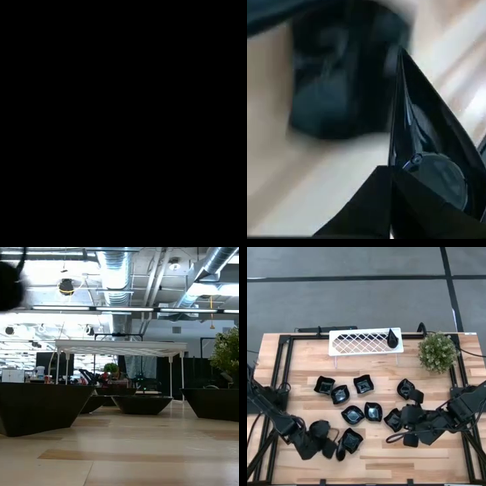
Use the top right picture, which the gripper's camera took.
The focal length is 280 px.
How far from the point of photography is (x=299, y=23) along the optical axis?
0.549ft

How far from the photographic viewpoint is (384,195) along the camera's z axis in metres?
0.08

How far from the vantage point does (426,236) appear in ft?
0.20

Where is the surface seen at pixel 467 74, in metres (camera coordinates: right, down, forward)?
(0.112, -0.050, 0.319)

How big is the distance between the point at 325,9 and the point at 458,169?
0.390 feet

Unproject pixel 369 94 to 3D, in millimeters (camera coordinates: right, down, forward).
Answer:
(2, -17, 198)

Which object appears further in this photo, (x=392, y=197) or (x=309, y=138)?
(x=309, y=138)

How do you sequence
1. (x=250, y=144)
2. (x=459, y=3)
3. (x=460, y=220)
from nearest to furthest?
(x=460, y=220) → (x=250, y=144) → (x=459, y=3)

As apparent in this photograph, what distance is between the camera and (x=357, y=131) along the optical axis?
0.20 metres

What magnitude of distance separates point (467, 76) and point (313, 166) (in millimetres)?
215

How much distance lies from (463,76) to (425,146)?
0.21 metres

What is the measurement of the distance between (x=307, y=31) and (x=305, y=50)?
11 millimetres

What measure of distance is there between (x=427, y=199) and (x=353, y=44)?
133 mm

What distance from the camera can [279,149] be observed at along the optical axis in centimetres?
16.4

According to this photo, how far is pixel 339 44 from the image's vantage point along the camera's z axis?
181 mm

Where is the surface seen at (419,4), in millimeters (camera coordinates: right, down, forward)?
(46, -102, 254)

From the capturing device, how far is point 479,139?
344 millimetres

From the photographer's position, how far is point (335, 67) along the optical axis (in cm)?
18.2

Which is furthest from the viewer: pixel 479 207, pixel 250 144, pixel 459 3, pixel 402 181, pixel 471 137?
pixel 471 137

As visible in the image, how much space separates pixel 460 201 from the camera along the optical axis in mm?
125

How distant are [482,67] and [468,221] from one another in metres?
0.32

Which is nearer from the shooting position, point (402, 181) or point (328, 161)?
point (402, 181)

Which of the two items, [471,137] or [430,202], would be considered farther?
[471,137]
